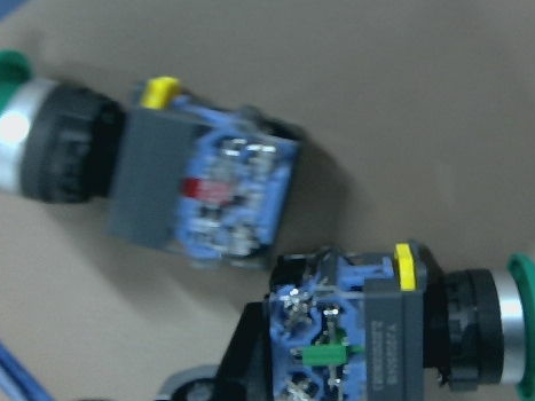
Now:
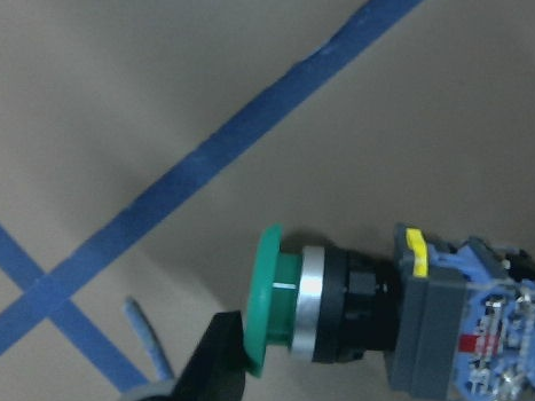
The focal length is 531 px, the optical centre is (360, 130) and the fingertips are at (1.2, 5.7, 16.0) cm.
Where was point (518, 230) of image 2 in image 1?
[309, 114]
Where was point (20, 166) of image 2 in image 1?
out of view
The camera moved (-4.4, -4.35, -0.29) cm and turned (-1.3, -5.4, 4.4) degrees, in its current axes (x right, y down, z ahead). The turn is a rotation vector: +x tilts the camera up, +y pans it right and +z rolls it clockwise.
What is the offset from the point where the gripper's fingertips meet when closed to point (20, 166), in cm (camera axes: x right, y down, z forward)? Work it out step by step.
In image 1: out of view, so can't triangulate
Depth ≈ 15.7 cm
Right of the camera = (x − centre x) × depth / focal length = (20 − 360) × 15.7 / 531 = -10.1 cm
Down from the camera = (y − centre y) × depth / focal length = (166 − 130) × 15.7 / 531 = 1.1 cm
From the fingertips = (right, down, depth) − fingertips = (-10.1, 1.1, 15.7) − (1.2, 5.7, 16.0) = (-11.3, -4.6, -0.3) cm
Between the fingers? no
